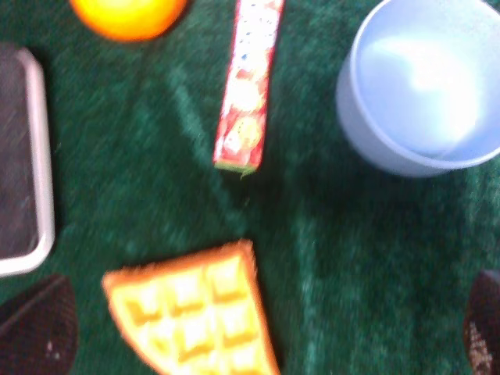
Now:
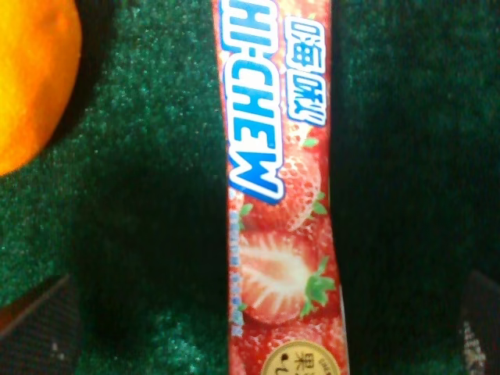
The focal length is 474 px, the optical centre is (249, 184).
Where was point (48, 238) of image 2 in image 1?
[148, 76]
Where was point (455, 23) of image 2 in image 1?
[328, 32]
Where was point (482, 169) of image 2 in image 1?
[329, 86]
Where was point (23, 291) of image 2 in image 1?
[133, 95]
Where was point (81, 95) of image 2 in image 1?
[176, 22]
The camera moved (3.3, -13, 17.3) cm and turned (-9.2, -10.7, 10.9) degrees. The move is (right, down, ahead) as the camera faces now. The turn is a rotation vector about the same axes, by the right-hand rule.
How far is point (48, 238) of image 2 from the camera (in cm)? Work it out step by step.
Match in image 1: (148, 76)
Lens distortion: small
With the camera's turn undone = (148, 76) rotated by (9.2, 10.7, -10.9) degrees = (209, 10)
Disparity in y = 10 - 238 = -228 px
Pixels from centre = 10 - 184 = -174 px
Depth = (focal length × move down - pixels from centre × move ahead) / disparity = (474 × (-13) - (-174) × 17.3) / (-228) = (-6162 - (-3010.2)) / (-228) = -3151.8 / (-228) = 13.8 cm
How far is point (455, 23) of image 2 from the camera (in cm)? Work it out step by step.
Match in image 1: (328, 32)
Lens distortion: small
With the camera's turn undone = (328, 32) rotated by (9.2, 10.7, -10.9) degrees = (390, -90)
Disparity in y = -90 - 23 = -113 px
Pixels from centre = -90 - 184 = -274 px
Depth = (focal length × move down - pixels from centre × move ahead) / disparity = (474 × (-13) - (-274) × 17.3) / (-113) = (-6162 - (-4740.2)) / (-113) = -1421.8 / (-113) = 12.6 cm
